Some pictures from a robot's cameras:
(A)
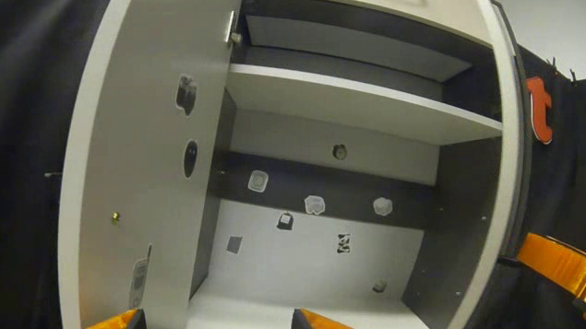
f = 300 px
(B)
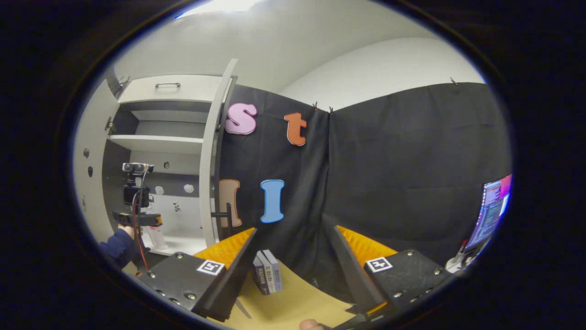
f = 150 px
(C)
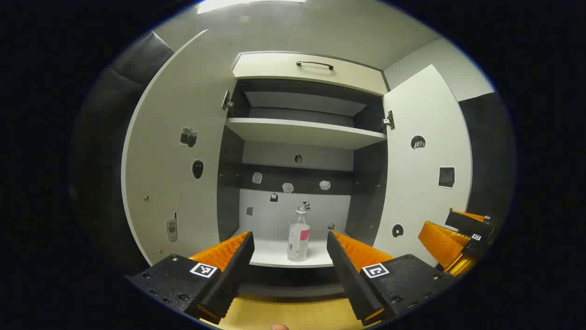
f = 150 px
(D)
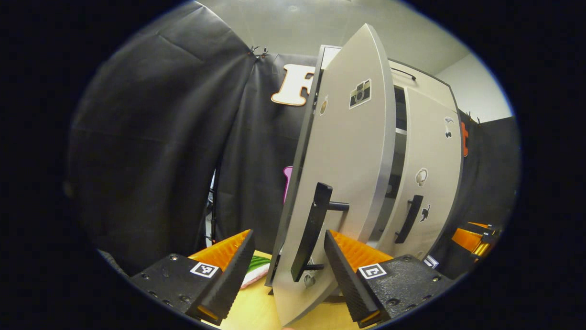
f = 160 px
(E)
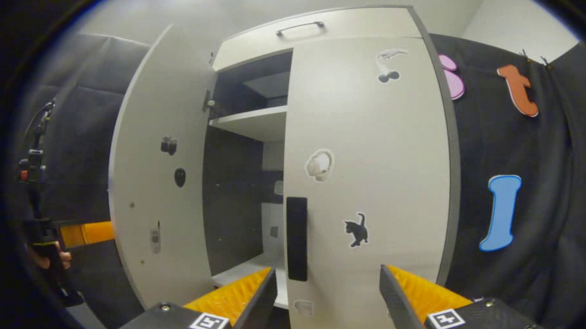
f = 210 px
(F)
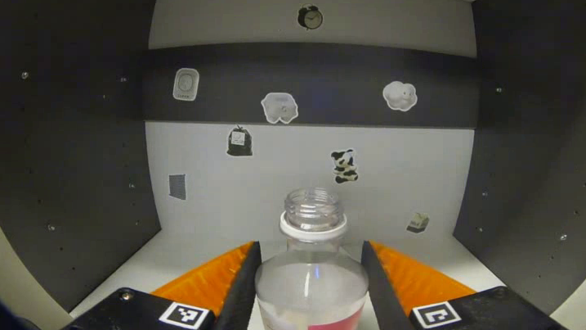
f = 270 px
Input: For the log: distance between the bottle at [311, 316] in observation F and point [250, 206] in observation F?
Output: Approximately 26.4 centimeters
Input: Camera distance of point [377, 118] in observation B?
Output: Approximately 74.8 centimeters
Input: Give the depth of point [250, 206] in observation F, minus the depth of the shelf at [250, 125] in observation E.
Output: -15.1 centimeters
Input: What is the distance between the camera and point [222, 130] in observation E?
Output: Approximately 53.8 centimeters
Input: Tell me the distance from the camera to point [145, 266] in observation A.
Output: Approximately 18.7 centimeters
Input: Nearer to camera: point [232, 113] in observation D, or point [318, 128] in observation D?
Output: Point [318, 128] in observation D
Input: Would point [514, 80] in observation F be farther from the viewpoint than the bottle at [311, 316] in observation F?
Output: Yes
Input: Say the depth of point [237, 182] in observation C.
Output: Approximately 56.3 centimeters
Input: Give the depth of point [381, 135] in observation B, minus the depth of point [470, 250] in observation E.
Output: 27.1 centimeters
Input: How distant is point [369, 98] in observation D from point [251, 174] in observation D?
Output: Approximately 65.4 centimeters
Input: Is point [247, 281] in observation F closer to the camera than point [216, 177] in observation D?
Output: Yes
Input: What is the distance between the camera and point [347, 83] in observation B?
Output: Approximately 107.4 centimeters
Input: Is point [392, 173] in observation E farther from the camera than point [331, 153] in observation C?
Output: No
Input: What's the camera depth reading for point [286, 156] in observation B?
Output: Approximately 89.3 centimeters
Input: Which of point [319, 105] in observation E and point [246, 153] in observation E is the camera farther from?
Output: Point [246, 153] in observation E
